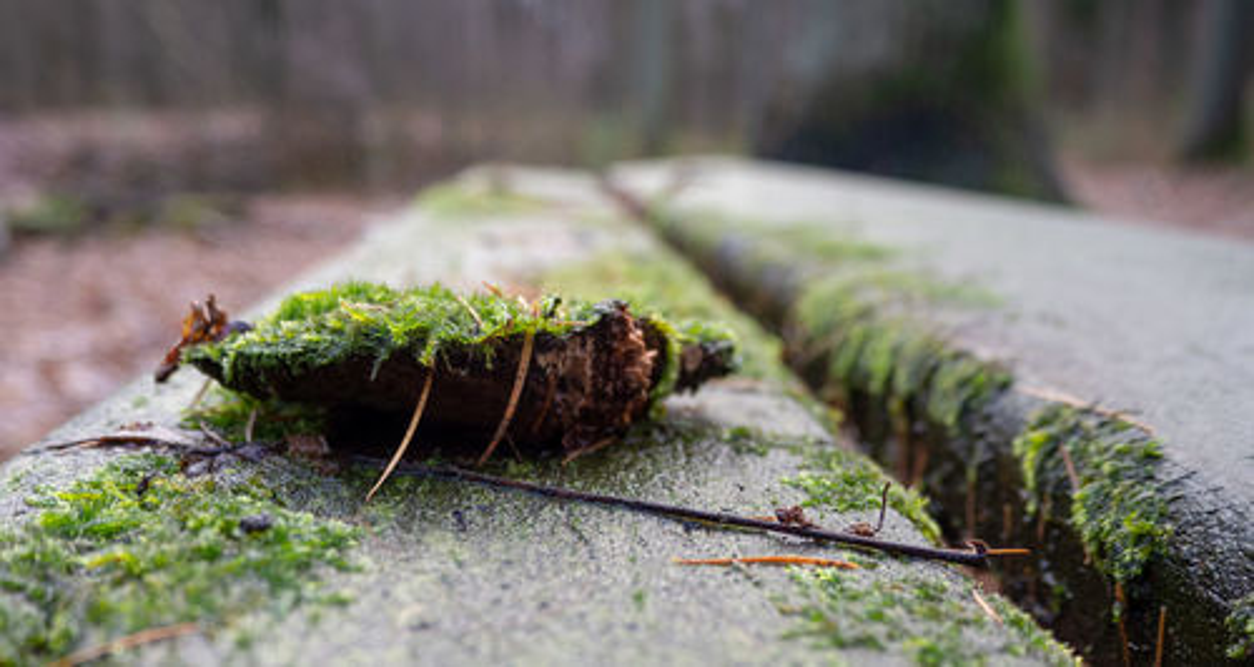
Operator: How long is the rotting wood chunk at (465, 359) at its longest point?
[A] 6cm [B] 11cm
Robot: [B]
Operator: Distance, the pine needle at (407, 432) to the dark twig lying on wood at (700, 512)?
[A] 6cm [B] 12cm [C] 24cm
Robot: [A]
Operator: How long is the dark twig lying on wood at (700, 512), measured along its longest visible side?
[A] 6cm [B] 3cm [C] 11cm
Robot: [C]
